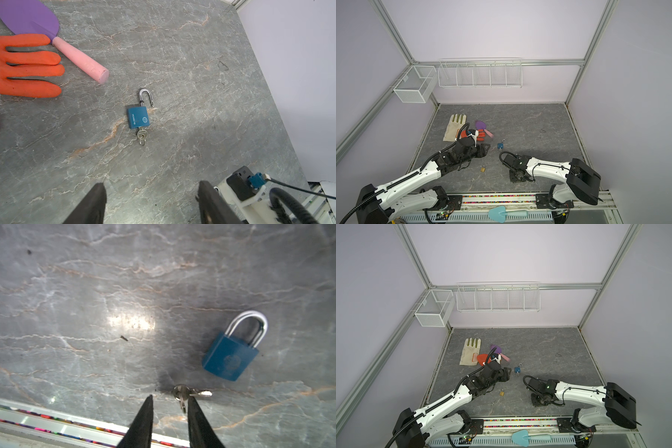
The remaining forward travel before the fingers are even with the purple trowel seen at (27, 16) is 222 mm.
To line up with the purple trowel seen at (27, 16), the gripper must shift left.
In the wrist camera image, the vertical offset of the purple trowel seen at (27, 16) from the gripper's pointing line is 97 mm up.
